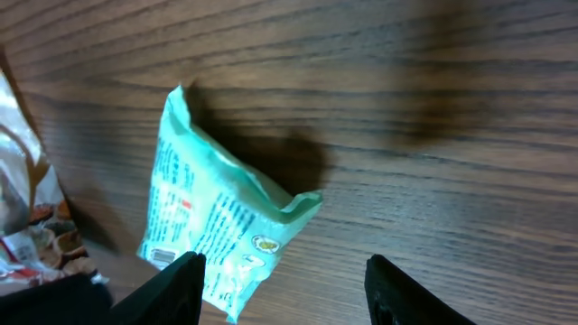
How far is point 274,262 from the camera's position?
13.6 centimetres

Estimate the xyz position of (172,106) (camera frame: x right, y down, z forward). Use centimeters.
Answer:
(-4.6, -2.2, 11.8)

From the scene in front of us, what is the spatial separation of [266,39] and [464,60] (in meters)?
0.069

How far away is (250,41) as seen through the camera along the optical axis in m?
0.114

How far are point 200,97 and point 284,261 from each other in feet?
0.322

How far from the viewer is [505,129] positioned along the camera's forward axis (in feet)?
0.321

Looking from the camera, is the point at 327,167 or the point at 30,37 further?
the point at 30,37

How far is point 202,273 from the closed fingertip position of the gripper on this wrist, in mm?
27

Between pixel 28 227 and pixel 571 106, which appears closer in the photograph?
pixel 571 106

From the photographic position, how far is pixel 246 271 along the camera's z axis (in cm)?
14.5

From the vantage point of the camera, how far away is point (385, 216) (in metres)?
0.129

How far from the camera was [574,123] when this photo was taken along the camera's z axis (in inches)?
3.57

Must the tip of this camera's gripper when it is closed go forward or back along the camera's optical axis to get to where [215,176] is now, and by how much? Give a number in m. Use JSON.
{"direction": "forward", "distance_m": 0.019}

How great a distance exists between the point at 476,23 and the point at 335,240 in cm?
10.4

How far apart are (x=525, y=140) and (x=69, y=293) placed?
19.3 cm

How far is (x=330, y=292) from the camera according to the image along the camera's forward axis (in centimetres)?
16.3

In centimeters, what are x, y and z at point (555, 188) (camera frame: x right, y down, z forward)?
(9.3, 0.9, 10.1)

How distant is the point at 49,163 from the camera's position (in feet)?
0.659

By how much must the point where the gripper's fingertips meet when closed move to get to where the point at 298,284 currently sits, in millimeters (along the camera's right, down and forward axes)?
(7, 37, 74)

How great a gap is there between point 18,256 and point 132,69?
16.4 centimetres

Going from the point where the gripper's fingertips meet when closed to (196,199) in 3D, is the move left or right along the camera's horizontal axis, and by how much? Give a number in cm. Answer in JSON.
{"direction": "left", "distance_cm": 3.9}

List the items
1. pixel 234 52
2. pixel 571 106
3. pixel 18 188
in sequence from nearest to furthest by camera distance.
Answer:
pixel 571 106, pixel 234 52, pixel 18 188

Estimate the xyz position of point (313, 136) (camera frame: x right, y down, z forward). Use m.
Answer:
(0.011, -0.010, 0.123)

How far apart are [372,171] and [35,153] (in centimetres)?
21.7

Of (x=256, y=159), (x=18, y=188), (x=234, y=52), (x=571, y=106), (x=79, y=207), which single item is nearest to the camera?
(x=571, y=106)

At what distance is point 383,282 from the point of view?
7.8 centimetres
